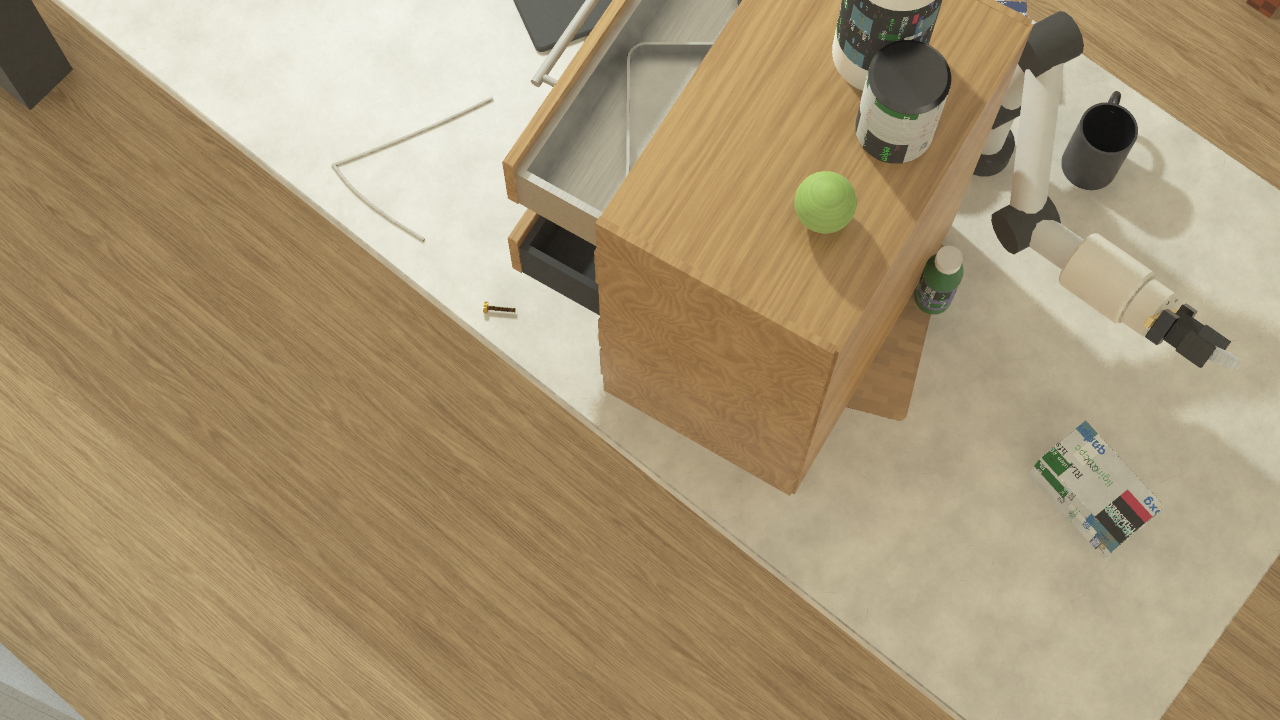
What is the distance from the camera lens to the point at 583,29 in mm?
2319

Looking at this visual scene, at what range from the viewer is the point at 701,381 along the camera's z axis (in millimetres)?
1944

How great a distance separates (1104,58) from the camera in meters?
3.064

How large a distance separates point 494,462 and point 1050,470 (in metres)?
1.022

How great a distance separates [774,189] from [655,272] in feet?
0.444

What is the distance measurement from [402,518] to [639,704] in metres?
0.456

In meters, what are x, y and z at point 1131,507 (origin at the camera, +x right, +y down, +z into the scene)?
(0.547, 0.164, 2.054)

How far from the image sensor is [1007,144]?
2243 mm

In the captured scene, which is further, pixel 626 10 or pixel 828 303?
pixel 626 10

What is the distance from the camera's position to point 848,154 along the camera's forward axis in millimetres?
1733

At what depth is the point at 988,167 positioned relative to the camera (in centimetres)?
223.8

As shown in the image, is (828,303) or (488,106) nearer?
(828,303)

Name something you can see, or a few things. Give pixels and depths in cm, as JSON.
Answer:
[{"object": "can", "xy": [902, 101], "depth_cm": 162.9}]

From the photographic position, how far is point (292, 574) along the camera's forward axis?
9.103 feet

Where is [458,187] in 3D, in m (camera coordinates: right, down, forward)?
(-0.222, -0.211, 2.260)

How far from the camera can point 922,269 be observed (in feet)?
7.077

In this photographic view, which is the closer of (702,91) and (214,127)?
(702,91)

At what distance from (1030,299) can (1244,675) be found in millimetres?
858
